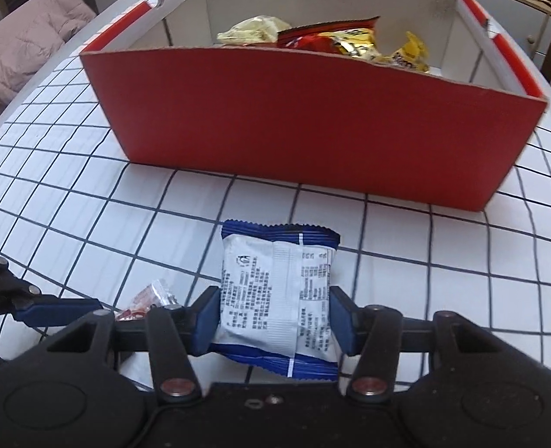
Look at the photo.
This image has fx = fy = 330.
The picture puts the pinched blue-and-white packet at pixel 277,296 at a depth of 5.5 in.
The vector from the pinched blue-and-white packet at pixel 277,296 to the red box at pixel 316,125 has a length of 3.7 in.
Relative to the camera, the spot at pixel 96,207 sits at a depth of 9.0 in.
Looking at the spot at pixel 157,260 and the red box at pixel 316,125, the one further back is the spot at pixel 157,260.
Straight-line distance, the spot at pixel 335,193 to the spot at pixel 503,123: 4.8 in.
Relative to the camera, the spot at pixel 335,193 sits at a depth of 8.7 in.
